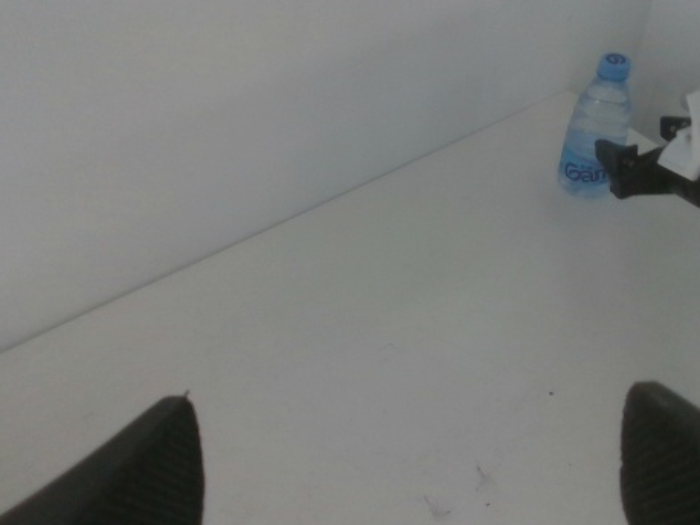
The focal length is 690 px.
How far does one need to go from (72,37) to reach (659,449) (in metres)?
0.542

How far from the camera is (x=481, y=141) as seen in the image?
2.798ft

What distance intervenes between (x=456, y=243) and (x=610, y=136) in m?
0.199

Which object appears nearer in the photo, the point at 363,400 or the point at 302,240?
the point at 363,400

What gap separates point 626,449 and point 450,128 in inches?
30.02

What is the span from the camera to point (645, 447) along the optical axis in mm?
106

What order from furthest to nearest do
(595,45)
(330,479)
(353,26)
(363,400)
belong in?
(595,45), (353,26), (363,400), (330,479)

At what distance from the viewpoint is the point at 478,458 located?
1.884ft

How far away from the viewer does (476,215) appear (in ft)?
2.514

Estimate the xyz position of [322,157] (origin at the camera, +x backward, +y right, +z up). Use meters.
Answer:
(-0.759, -0.030, 0.114)

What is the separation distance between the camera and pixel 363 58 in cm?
70.3

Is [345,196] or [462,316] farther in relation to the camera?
[345,196]

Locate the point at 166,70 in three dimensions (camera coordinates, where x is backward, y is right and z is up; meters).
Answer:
(-0.596, -0.153, 0.161)

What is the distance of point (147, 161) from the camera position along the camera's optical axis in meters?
0.642

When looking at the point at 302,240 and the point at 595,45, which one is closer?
the point at 302,240

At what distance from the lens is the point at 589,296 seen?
677mm

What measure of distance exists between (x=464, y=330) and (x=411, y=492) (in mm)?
170

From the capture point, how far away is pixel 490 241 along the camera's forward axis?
738mm

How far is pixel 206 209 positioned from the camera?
0.717 metres

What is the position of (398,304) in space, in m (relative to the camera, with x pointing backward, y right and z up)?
(-0.691, 0.049, -0.042)

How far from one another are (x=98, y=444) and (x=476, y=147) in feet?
1.747

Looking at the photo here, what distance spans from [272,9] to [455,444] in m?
0.409

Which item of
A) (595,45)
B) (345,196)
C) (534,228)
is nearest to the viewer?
(534,228)
